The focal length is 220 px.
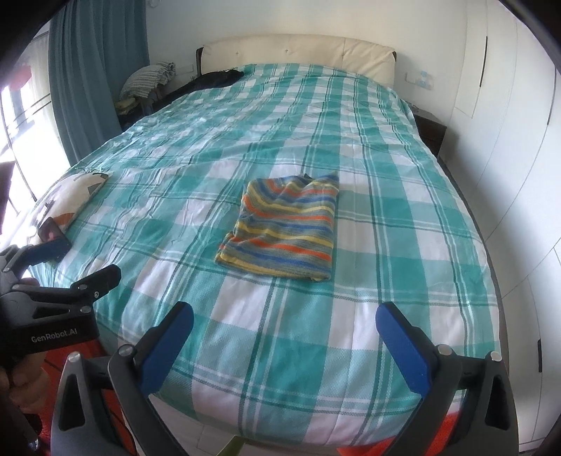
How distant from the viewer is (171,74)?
153.5 centimetres

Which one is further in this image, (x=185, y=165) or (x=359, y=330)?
(x=185, y=165)

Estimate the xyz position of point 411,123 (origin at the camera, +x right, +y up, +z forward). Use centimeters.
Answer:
(79.5, 72.9, 102.0)

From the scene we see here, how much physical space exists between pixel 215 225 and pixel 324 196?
0.23 metres

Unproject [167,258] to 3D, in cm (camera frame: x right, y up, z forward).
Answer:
(-21.8, -3.4, 36.5)

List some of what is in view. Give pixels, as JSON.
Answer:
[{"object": "blue curtain", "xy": [91, 70]}]

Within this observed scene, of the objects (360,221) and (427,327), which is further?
(360,221)

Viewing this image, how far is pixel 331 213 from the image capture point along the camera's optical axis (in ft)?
1.30

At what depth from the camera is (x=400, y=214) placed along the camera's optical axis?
42.4 cm

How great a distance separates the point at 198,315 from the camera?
0.29 m

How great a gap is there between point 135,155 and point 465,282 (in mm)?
1098

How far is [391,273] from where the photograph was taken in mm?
338

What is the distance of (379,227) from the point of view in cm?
40.7

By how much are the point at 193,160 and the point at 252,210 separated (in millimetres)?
334

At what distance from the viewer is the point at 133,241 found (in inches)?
15.37

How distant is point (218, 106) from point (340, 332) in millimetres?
1328

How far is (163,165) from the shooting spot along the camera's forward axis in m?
0.59

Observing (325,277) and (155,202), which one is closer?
(325,277)
